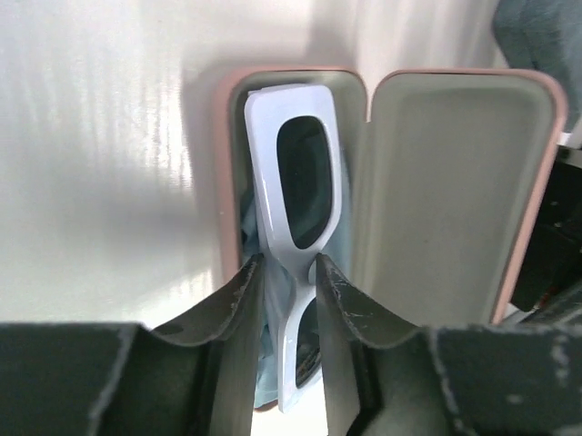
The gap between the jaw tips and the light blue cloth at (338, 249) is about 3 cm.
